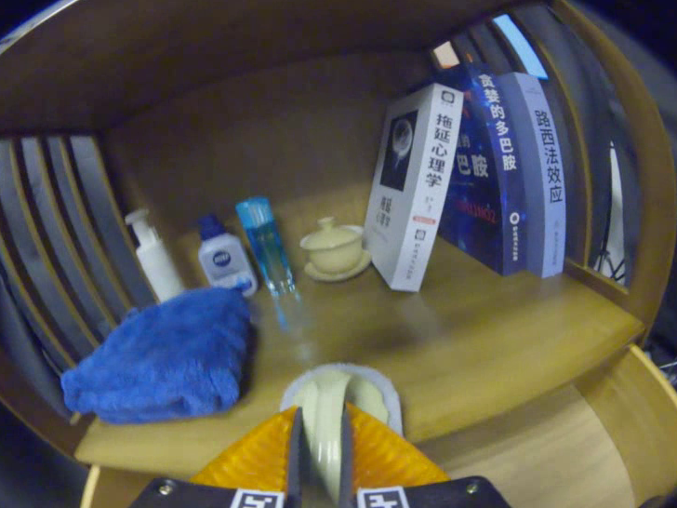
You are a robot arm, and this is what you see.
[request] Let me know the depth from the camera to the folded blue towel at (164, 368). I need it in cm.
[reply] 19.3 centimetres from the camera.
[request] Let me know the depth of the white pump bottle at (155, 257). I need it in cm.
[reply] 36.1 centimetres from the camera.
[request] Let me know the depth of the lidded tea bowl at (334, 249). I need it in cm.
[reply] 34.7 centimetres from the camera.
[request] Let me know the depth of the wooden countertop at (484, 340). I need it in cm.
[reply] 22.3 centimetres from the camera.
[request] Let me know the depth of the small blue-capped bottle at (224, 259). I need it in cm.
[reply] 37.5 centimetres from the camera.
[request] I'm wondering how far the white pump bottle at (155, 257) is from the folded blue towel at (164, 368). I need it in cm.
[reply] ~23.3 centimetres
